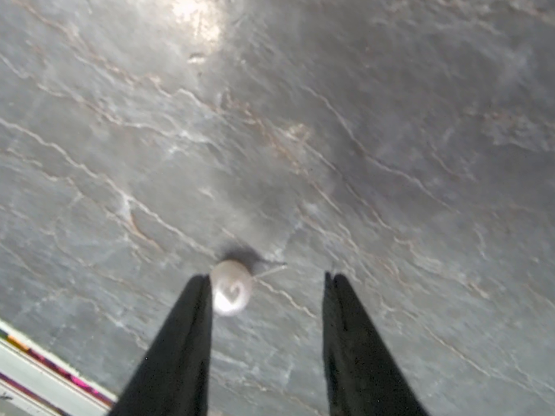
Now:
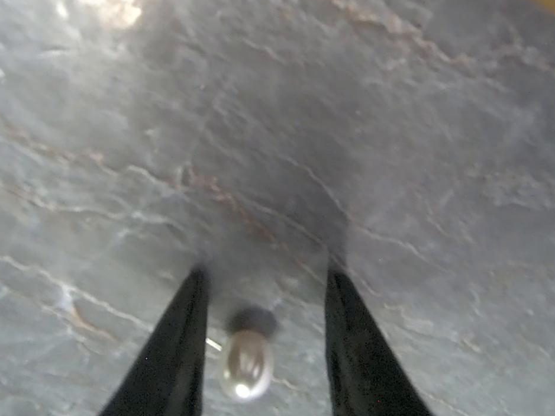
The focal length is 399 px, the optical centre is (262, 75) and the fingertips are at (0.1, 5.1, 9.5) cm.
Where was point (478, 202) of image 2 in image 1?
[478, 140]
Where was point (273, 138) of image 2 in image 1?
[295, 69]
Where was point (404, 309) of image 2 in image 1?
[413, 244]
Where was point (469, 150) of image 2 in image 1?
[467, 88]
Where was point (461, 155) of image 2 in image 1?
[460, 94]
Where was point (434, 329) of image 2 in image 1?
[442, 269]
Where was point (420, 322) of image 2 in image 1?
[429, 260]
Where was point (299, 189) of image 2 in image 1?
[317, 118]
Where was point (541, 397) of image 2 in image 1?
[553, 357]
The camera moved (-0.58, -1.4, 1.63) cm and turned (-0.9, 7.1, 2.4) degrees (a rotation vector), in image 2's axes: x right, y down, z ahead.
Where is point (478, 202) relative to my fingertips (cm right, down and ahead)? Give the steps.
Same point in image 1: (478, 140)
Lens distortion: small
Without the rotation = (478, 140) rotated by (0.9, -7.1, -2.4) degrees = (420, 123)
Parallax in y = 123 - 202 = -79 px
Pixels from centre = 123 - 75 = 48 px
Depth = (focal length * move down - pixels from centre * move ahead) / parallax = (399 * (-1.4) - 48 * 1.63) / (-79) = (-558.6 - 78.24) / (-79) = -636.84 / (-79) = 8.1 cm
Right of the camera ≈ 4.4 cm
Down from the camera ≈ 2.4 cm
Offset = (right, down, depth) - fingertips = (4.4, 2.4, 8.1) - (0.1, 5.1, 9.5) = (4.3, -2.7, -1.4) cm
Between the fingers? no
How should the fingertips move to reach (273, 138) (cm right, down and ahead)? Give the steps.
Same point in image 1: (295, 69)
Lens distortion: small
Without the rotation = (295, 69) rotated by (0.9, -7.1, -2.4) degrees = (245, 62)
Parallax in y = 62 - 138 = -76 px
Pixels from centre = 62 - 75 = -13 px
Depth = (focal length * move down - pixels from centre * move ahead) / parallax = (399 * (-1.4) - (-13) * 1.63) / (-76) = (-558.6 - (-21.19)) / (-76) = -537.41 / (-76) = 7.1 cm
Right of the camera = (x - centre x) * depth / focal length = (273 - 262) * 7.1 / 399 = 0.2 cm
Down from the camera = (y - centre y) * depth / focal length = (138 - 75) * 7.1 / 399 = 1.1 cm
Offset = (right, down, depth) - fingertips = (0.2, 1.1, 7.1) - (0.1, 5.1, 9.5) = (0.1, -4.0, -2.4) cm
Between the fingers? no
